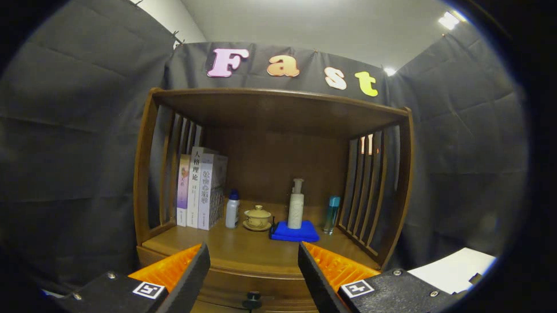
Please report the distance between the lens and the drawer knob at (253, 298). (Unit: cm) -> It's 28.1 cm away.
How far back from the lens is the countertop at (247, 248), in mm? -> Looks like 411 mm.
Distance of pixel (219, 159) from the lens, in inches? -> Around 22.9 in.
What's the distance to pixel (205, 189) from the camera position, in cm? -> The camera is 50.8 cm from pixel (205, 189).
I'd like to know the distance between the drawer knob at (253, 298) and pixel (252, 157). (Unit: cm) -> Around 53.8 cm.
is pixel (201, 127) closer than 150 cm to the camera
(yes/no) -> yes
